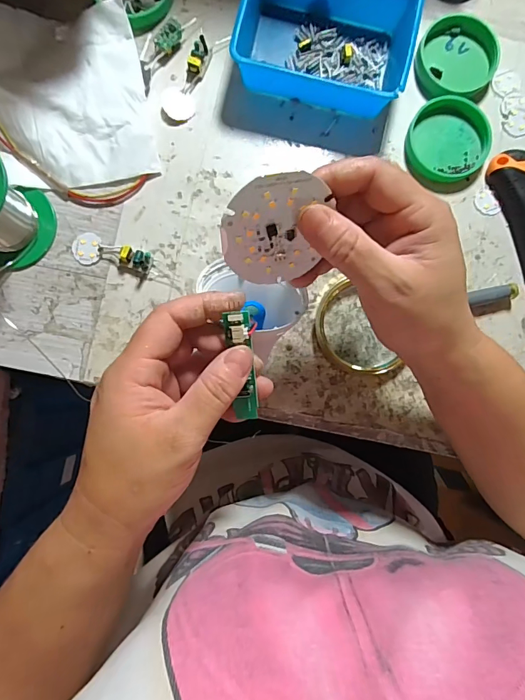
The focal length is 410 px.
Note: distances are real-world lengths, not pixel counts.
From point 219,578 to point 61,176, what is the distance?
30.4 centimetres

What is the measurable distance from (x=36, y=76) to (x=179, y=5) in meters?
0.127

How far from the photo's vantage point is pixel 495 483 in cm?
27.7

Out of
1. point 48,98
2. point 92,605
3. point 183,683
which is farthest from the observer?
point 48,98

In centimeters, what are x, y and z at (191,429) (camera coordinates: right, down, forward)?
(-3.3, 3.7, 19.0)

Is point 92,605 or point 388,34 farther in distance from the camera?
point 388,34

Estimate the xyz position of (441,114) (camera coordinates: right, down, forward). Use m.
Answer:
(0.146, -0.192, 0.337)

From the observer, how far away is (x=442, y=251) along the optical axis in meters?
0.203

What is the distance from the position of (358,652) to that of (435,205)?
207 mm

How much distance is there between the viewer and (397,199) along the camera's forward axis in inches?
7.87

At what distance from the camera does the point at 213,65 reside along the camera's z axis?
0.331 m

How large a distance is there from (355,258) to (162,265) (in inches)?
6.91

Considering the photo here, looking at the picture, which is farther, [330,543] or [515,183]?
[515,183]

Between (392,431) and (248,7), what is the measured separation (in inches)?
13.15

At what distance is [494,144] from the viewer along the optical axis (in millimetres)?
345

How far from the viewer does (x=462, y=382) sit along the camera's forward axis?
23.0 cm

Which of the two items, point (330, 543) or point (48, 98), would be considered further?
point (48, 98)

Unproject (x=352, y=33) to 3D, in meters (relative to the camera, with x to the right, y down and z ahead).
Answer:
(0.073, -0.258, 0.338)

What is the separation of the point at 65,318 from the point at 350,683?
29.0 centimetres

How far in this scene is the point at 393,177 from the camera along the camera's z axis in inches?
7.77

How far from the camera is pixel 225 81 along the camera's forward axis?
1.090 ft

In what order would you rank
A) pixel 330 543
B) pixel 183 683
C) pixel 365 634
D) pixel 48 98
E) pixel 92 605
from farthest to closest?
pixel 48 98 > pixel 330 543 > pixel 92 605 > pixel 365 634 > pixel 183 683

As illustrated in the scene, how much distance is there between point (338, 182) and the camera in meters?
0.199
